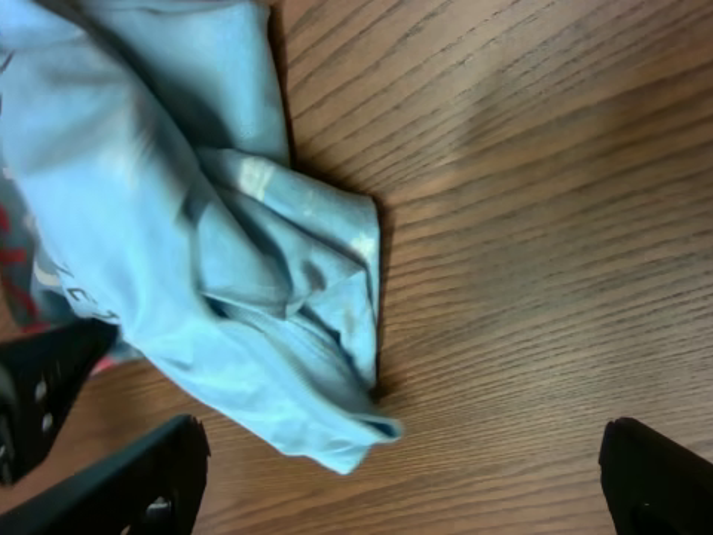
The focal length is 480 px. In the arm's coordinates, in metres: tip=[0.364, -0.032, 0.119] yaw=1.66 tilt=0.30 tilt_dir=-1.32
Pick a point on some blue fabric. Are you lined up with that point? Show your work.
Blue fabric: pixel (193, 244)
Where the gripper would land: (492, 217)
Error right in the picture ≈ -0.109 m
Error up in the picture ≈ -0.004 m
Picture right, in the arm's axes = (cos(yaw), sin(yaw)) = (cos(1.66), sin(1.66)) = (-0.089, 0.996)
Picture up, in the arm's axes = (-sin(yaw), cos(yaw)) = (-0.996, -0.089)
Move = error right × picture right + error up × picture up = -0.109 × (-0.089, 0.996) + (-0.004) × (-0.996, -0.089) = (0.014, -0.108) m
Target = tip + move = (0.364, -0.032) + (0.014, -0.108) = (0.378, -0.140) m
Distance to move = √(0.014² + (-0.108)²) = 0.109 m
Lined up (within 0.02 m)? 0.109 ≥ 0.02, so no
